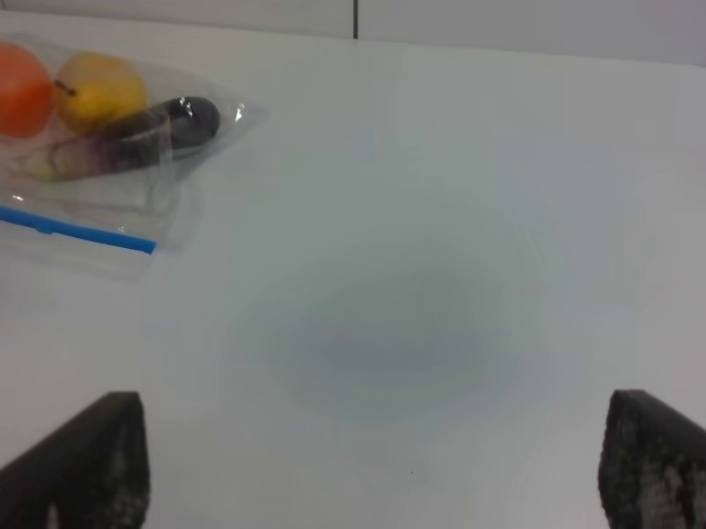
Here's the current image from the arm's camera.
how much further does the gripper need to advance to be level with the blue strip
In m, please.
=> 0.32 meters
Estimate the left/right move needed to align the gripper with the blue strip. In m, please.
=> 0.14 meters left
